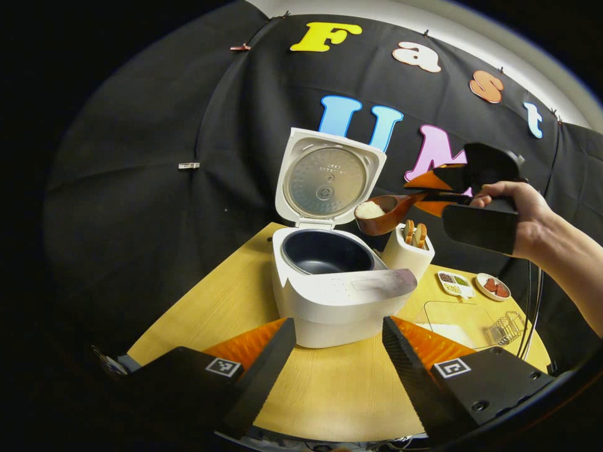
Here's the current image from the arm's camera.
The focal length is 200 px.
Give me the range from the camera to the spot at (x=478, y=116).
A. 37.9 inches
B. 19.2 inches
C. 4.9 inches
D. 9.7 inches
B
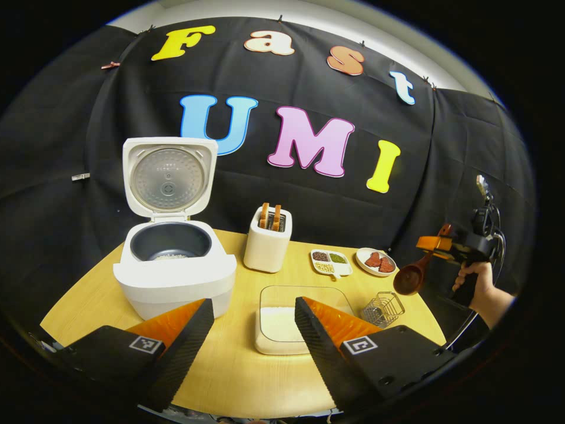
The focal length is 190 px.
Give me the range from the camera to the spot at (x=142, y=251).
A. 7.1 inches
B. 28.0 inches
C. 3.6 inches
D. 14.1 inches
D
